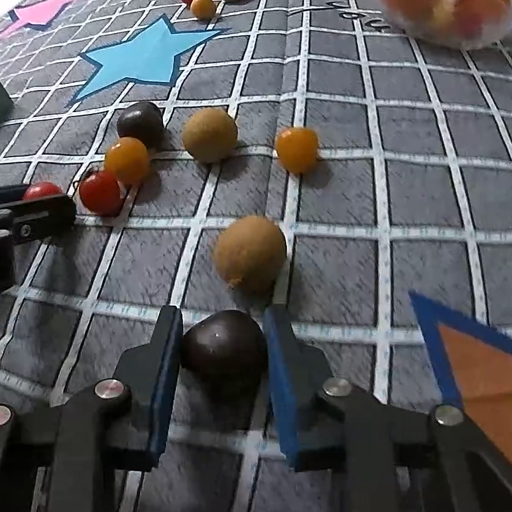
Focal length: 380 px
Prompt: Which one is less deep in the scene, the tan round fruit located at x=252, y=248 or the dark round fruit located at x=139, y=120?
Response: the tan round fruit

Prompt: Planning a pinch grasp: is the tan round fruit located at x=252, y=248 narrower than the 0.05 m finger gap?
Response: yes

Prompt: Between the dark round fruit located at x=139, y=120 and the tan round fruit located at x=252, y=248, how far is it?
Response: approximately 0.100 m

